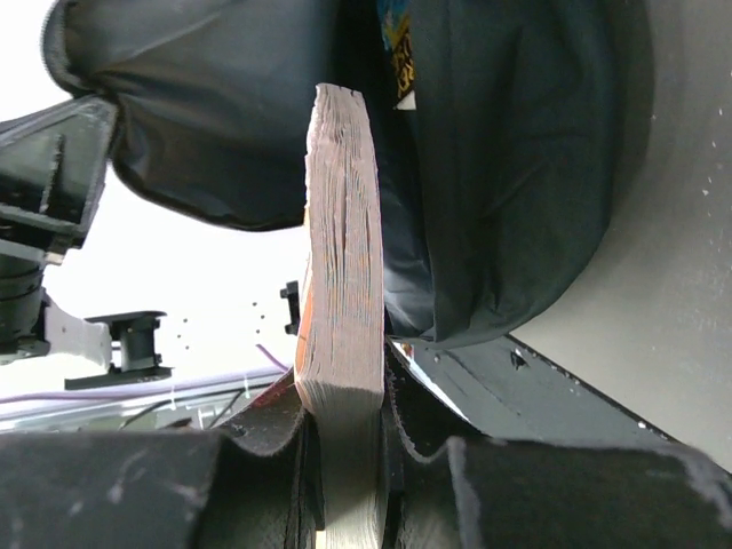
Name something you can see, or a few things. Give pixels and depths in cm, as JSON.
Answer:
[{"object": "book", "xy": [343, 229], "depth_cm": 10.4}, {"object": "bag", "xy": [515, 173], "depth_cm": 25.8}]

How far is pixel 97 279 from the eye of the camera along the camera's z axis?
29.86 inches

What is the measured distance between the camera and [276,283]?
0.875 metres

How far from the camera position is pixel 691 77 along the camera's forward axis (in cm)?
20.8

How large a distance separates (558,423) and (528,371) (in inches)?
1.81

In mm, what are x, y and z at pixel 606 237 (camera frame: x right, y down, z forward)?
(145, -25, 268)

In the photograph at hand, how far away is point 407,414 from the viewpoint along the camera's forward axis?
82 mm

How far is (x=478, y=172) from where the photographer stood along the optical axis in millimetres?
256

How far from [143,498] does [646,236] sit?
27.3 cm

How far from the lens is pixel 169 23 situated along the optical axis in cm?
23.7

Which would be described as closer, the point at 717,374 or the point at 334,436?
the point at 334,436

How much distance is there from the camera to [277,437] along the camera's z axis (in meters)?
0.068

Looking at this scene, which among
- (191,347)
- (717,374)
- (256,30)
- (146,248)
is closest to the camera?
(717,374)

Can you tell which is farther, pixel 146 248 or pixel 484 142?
pixel 146 248

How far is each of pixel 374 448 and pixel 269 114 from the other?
0.238m

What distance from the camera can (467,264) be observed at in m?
0.277

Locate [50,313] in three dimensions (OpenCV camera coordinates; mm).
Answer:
(-300, 34, 421)

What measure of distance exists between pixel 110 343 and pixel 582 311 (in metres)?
0.564
